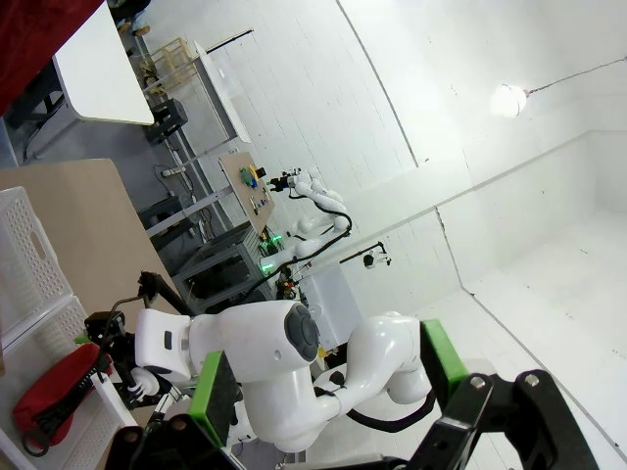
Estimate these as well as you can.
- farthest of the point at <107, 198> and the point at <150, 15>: The point at <150, 15>
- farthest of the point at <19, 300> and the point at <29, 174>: The point at <29, 174>
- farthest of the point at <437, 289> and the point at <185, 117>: The point at <437, 289>
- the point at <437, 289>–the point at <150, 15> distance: 5.36 meters
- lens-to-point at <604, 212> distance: 3.85 meters
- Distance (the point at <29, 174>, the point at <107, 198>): 0.33 meters
